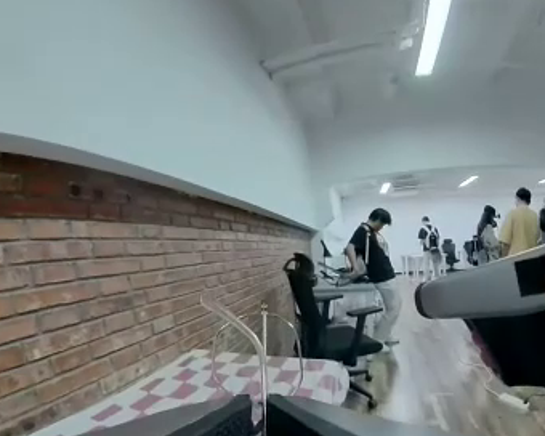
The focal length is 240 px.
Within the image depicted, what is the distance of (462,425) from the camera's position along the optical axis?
883mm

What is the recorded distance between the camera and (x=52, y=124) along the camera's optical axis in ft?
1.405

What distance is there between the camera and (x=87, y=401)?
0.424m

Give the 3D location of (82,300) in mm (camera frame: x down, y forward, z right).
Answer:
(203, 523, -522)

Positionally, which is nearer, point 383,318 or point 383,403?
point 383,403

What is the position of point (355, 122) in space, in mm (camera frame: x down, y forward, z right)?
(-1384, 3416, 1165)

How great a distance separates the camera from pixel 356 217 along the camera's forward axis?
6.408 meters

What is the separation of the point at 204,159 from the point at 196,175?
10.9 cm

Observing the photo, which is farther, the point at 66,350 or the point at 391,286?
the point at 391,286

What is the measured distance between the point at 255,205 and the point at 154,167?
31.21 inches

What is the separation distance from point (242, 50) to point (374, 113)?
2.334m

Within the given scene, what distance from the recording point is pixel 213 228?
1.228m

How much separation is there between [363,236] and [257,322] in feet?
4.842

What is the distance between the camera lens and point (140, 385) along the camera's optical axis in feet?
1.857

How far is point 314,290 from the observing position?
212.9cm

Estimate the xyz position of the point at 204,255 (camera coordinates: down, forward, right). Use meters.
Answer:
(0.171, 1.101, -0.321)

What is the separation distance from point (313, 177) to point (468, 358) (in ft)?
9.404

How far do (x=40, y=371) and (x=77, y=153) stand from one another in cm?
54.7

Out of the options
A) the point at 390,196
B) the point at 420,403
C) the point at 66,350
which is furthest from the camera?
the point at 390,196

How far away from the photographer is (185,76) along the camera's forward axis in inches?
37.82

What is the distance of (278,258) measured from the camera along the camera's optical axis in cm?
205.6

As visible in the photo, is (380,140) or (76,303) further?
(380,140)

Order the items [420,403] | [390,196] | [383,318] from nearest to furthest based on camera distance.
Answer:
[420,403]
[383,318]
[390,196]
